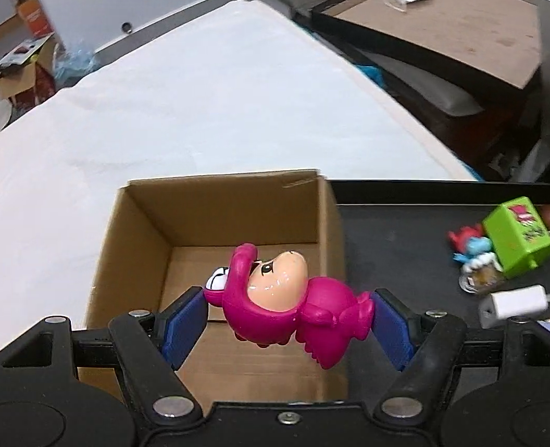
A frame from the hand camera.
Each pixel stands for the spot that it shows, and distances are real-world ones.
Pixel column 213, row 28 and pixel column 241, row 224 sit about 39.0 cm from each other.
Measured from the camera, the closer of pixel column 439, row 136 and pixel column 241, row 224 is pixel column 241, row 224.
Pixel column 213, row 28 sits 53.9 cm from the camera.
